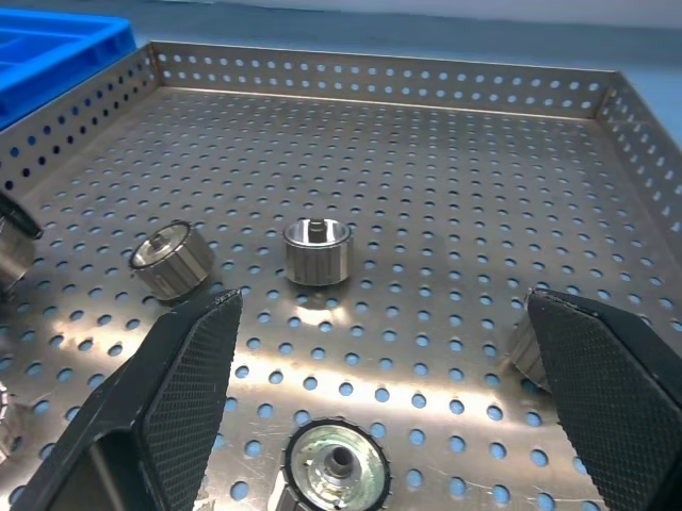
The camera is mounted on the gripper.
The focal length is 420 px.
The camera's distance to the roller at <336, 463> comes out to 0.135m.
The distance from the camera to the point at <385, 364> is 0.198m.
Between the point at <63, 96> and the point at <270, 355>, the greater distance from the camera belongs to the point at <63, 96>.
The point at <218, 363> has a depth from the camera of 0.085m.
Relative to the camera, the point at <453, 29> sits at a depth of 0.528m.
